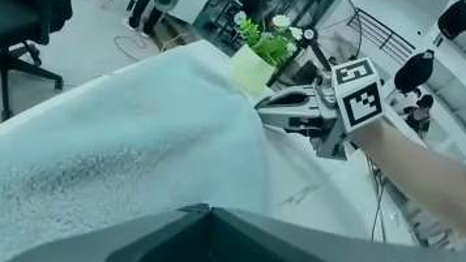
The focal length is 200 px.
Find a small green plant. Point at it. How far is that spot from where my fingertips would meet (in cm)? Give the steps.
Where the fingertips would meet: at (221, 204), depth ≈ 11.0 cm
Small green plant: at (274, 46), depth ≈ 40.6 cm
Forward = object depth - fingertip depth = 40.6 - 11.0 = 29.6 cm
Right of the fingertips ≈ 13.8 cm
Down from the fingertips ≈ -20.1 cm
Straight-line distance = √(forward² + right² + down²) = √(29.6² + 13.8² + (-20.1)²) = 38.3 cm
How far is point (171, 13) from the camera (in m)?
2.83
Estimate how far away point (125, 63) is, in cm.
164.6
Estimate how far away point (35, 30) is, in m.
0.61
